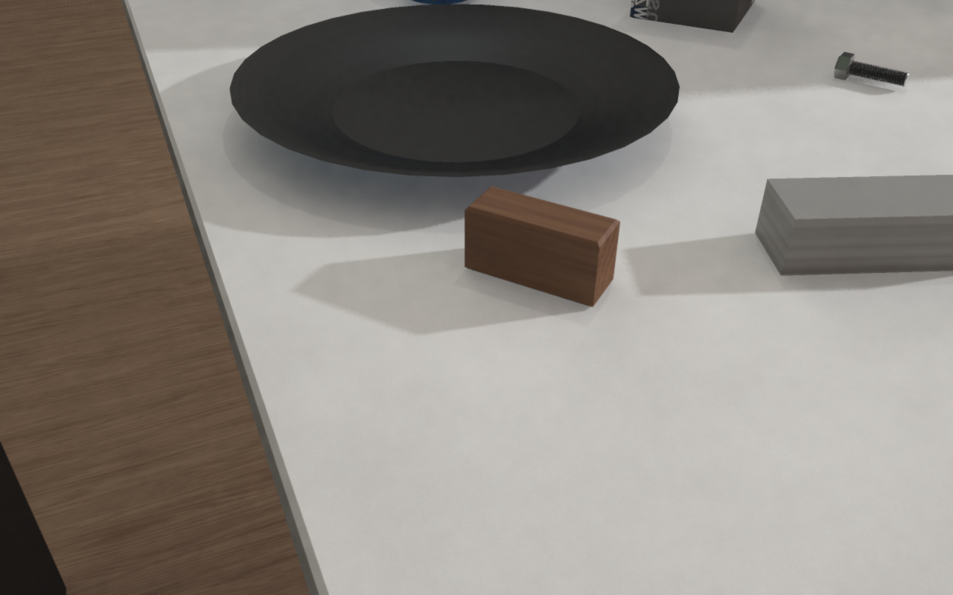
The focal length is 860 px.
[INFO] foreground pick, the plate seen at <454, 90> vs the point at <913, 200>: The point at <913, 200>.
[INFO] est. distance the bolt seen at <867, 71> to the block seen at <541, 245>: 27 cm.
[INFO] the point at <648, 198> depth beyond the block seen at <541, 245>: 7 cm.
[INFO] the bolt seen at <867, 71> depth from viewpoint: 46 cm.
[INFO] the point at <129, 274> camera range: 168 cm.
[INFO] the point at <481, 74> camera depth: 46 cm.
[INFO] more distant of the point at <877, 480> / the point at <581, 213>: The point at <581, 213>.
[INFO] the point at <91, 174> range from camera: 201 cm.
